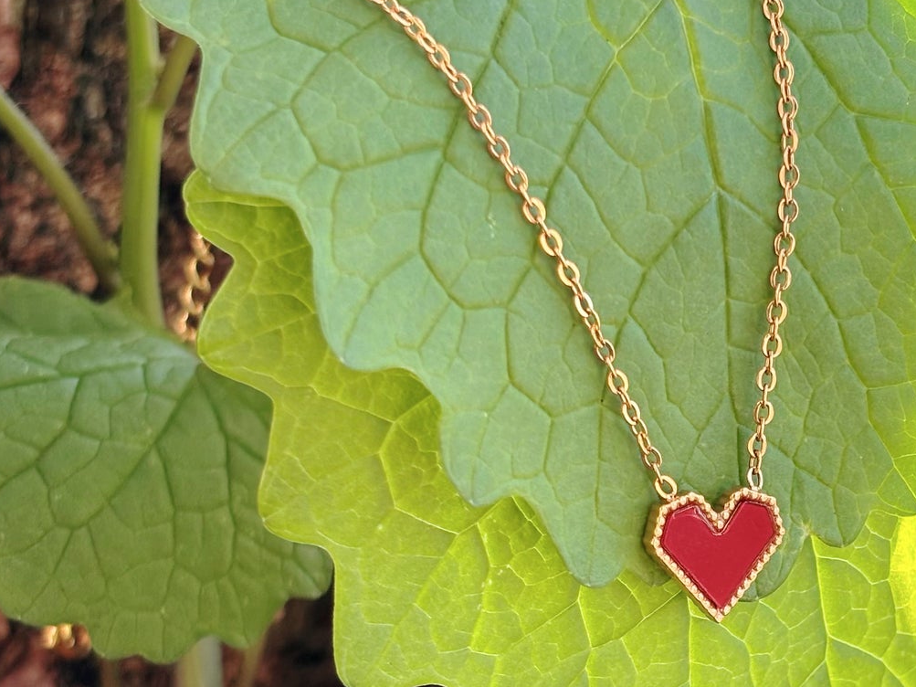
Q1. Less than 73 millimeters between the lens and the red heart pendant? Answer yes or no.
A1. No.

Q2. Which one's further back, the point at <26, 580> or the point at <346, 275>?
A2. The point at <26, 580>.

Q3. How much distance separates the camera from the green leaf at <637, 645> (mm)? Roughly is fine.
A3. 172 millimeters.

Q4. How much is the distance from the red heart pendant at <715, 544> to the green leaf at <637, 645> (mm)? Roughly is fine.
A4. 13 millimeters.

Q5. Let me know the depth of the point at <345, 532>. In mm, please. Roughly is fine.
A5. 164 millimeters.

